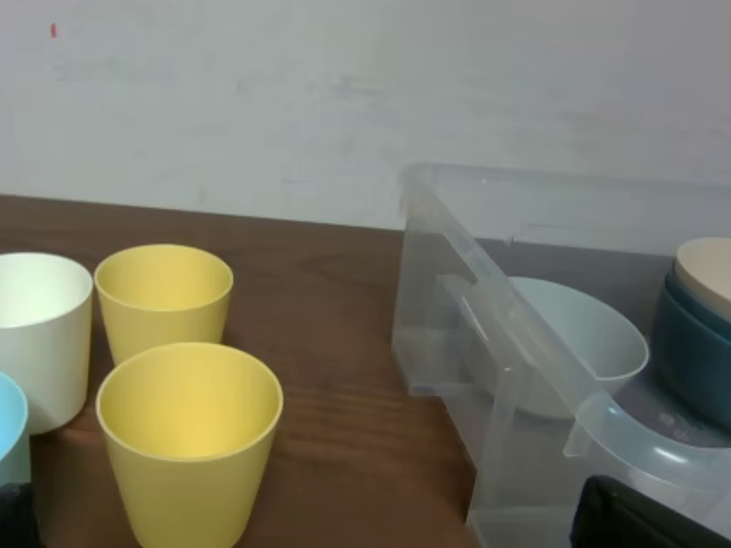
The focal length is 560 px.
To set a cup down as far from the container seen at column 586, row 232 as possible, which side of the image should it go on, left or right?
left
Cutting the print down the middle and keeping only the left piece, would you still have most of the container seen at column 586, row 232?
no
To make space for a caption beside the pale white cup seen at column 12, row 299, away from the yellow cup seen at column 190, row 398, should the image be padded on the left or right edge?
left
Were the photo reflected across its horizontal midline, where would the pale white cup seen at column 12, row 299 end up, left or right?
left
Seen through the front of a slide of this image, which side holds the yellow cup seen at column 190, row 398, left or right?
left
